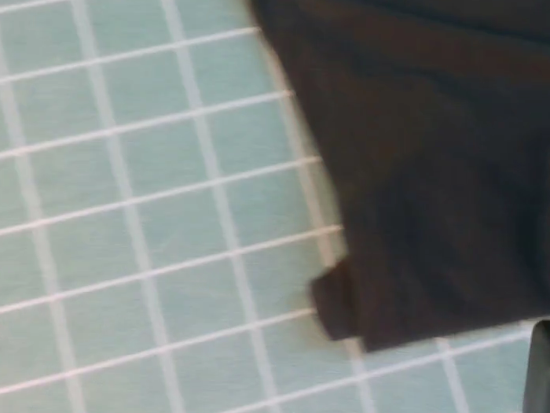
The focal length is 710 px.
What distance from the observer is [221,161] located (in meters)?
0.38

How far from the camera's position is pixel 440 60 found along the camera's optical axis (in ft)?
1.26

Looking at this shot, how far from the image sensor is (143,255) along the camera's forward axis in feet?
1.24

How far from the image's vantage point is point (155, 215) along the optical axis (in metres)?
0.38

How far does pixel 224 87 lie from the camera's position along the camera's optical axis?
0.39 m

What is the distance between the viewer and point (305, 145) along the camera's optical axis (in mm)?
385

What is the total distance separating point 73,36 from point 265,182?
0.13 meters

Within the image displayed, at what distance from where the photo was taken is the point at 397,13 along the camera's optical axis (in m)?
0.38

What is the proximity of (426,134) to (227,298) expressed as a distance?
0.14m

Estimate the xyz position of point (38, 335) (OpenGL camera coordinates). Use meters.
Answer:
(-0.120, -0.066, -0.373)

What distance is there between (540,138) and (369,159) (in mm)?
96

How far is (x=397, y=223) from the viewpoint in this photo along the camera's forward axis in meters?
0.37

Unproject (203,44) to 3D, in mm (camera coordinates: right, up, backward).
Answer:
(-39, 89, -391)

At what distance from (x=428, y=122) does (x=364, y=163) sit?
0.138 ft

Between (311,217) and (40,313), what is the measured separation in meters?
0.15

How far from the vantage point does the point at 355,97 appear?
0.38 m

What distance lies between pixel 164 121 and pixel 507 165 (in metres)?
0.19

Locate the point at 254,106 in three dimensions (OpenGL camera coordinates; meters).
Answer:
(-0.011, 0.055, -0.387)
